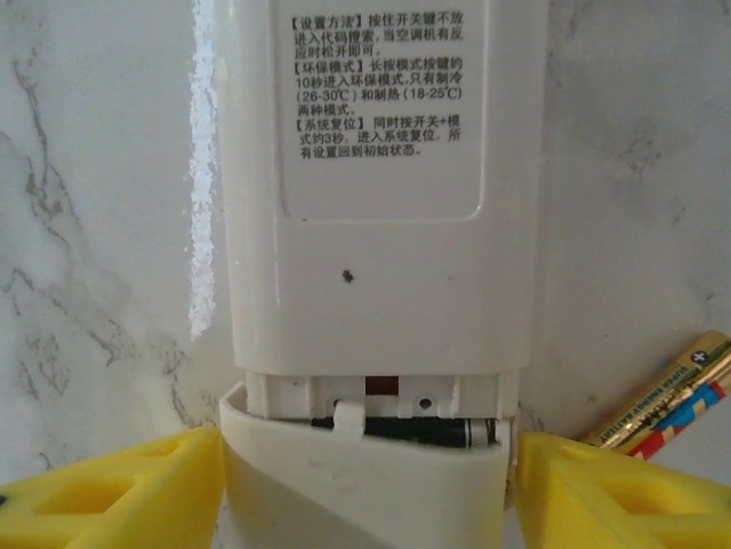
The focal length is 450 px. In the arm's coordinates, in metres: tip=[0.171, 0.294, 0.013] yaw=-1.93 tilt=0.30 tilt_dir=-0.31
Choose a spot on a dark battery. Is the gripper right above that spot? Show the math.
Dark battery: at (428, 432)
Going straight down, the gripper lands at: (368, 452)
Offset right in the picture: about 0.011 m
Offset up in the picture: about 0.010 m
Picture right, in the arm's axes = (cos(yaw), sin(yaw)) = (cos(-1.93), sin(-1.93)) = (-0.352, -0.936)
Picture up, in the arm's axes = (-sin(yaw), cos(yaw)) = (0.936, -0.352)
Move = offset right * picture right + offset up * picture up = 0.011 * (-0.352, -0.936) + 0.010 * (0.936, -0.352) = (0.005, -0.014) m
New position = tip + move = (0.171, 0.294) + (0.005, -0.014) = (0.176, 0.280) m
Distance to move = sqrt(0.005^2 + (-0.014)^2) = 0.015 m
Lined up (within 0.02 m)? 0.015 < 0.02, so yes
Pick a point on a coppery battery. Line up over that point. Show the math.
Coppery battery: at (663, 395)
Going straight down, the gripper lands at: (368, 452)
Offset right in the picture: about 0.057 m
Offset up in the picture: about 0.014 m
Picture right, in the arm's axes = (cos(yaw), sin(yaw)) = (cos(-1.93), sin(-1.93)) = (-0.352, -0.936)
Picture up, in the arm's axes = (-sin(yaw), cos(yaw)) = (0.936, -0.352)
Move = offset right * picture right + offset up * picture up = 0.057 * (-0.352, -0.936) + 0.014 * (0.936, -0.352) = (-0.007, -0.058) m
New position = tip + move = (0.171, 0.294) + (-0.007, -0.058) = (0.164, 0.236) m
Distance to move = sqrt((-0.007)^2 + (-0.058)^2) = 0.058 m
Lined up to begin with (within 0.02 m)? 0.058 >= 0.02, so no
